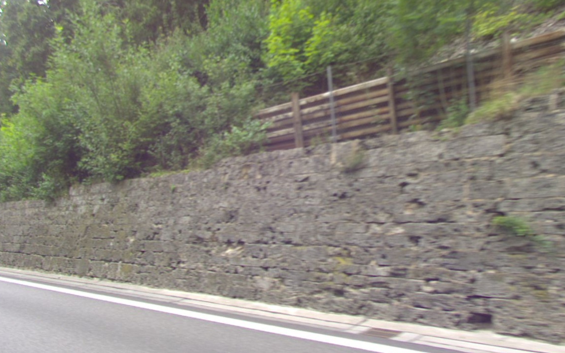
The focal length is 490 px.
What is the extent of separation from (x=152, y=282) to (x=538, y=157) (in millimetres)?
8124

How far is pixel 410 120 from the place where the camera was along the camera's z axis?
28.1 ft

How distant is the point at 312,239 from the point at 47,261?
10259 mm

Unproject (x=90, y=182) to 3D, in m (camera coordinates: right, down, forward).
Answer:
(-5.61, 0.17, 14.45)

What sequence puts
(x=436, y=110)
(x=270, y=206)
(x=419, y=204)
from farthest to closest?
1. (x=270, y=206)
2. (x=436, y=110)
3. (x=419, y=204)

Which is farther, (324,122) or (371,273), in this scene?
(324,122)

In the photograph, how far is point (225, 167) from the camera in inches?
405

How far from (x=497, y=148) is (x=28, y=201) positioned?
16003 millimetres

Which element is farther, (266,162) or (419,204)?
(266,162)

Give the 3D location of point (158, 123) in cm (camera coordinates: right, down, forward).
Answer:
(-309, -129, 1243)

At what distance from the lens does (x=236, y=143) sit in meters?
10.6

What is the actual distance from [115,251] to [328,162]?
659cm

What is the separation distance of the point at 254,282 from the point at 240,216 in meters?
1.43

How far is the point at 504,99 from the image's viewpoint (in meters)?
6.77

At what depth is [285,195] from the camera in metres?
8.84

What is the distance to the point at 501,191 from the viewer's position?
6.37 m

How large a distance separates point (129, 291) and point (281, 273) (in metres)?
4.29

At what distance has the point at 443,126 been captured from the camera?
7397 millimetres

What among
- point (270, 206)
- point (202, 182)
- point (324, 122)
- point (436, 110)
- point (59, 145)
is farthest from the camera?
point (59, 145)

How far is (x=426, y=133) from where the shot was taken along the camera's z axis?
7.40m

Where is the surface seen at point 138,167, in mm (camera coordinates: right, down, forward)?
(-3752, -210, 12921)

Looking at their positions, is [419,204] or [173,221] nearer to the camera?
[419,204]

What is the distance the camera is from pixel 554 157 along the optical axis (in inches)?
238
